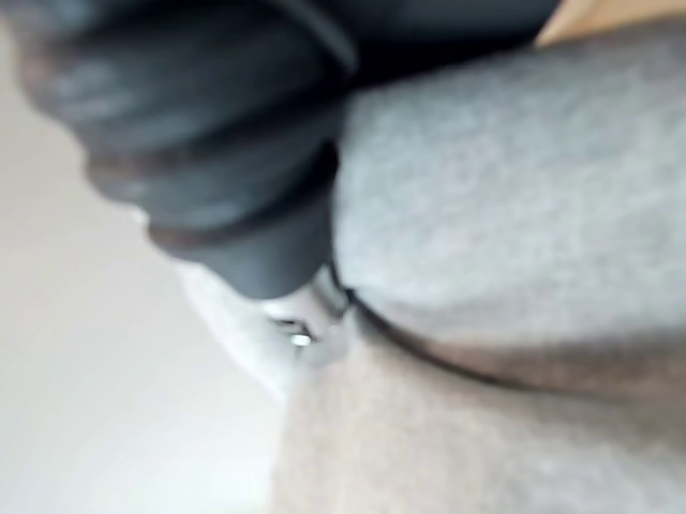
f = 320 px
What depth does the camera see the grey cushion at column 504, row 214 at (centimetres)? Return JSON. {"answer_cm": 5.6}
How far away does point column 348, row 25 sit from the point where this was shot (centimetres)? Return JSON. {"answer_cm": 5.0}
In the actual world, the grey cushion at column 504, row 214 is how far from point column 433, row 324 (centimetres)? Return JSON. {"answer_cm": 2.6}
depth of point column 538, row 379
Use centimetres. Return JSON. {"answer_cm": 6.5}
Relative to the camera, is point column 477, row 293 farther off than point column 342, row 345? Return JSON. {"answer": false}
